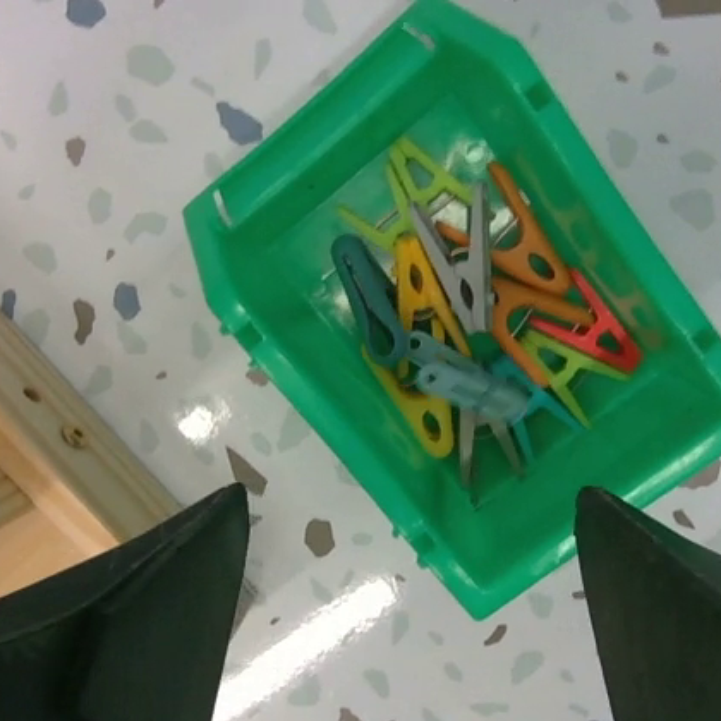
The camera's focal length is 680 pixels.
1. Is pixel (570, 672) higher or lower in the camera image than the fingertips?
lower
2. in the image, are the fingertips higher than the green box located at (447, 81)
no
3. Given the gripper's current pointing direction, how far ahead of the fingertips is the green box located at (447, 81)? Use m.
0.173 meters
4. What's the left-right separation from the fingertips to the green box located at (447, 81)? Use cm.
1.2 centimeters right
